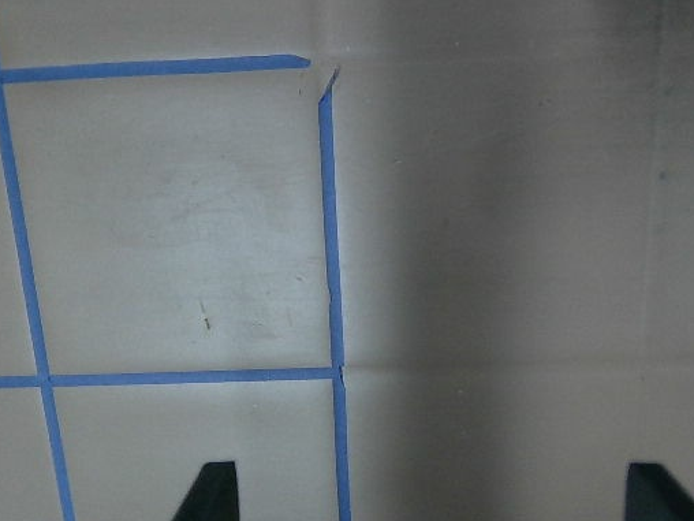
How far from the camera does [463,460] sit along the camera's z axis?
0.507 meters

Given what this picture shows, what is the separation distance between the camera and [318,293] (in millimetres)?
484

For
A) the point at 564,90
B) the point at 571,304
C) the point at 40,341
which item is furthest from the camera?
the point at 40,341

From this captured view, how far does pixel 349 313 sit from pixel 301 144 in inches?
5.15

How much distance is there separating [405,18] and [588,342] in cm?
27.3

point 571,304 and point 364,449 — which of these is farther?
point 364,449

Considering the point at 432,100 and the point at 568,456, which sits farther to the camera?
the point at 568,456

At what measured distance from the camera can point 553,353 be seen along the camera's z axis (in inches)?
19.04

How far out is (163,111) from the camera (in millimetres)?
460

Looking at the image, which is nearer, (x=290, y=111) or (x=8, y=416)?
(x=290, y=111)

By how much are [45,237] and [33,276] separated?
0.034 m

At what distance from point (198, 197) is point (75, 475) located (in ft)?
0.844

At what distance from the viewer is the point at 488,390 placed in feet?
1.618

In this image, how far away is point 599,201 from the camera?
1.496 ft

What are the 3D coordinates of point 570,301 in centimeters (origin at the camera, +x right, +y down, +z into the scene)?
(16.8, 3.1, 47.3)

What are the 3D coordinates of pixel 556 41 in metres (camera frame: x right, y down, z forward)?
(0.143, -0.150, 0.434)

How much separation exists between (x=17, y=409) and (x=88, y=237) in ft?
0.520

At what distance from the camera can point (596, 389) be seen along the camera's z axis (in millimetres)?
488

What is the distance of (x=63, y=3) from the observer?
1.469 ft

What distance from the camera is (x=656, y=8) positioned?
0.425 meters

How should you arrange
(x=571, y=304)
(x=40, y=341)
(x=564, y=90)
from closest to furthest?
(x=564, y=90) < (x=571, y=304) < (x=40, y=341)

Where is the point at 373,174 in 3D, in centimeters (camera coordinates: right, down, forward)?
(1.9, -6.2, 46.1)

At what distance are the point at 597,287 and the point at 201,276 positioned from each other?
297mm
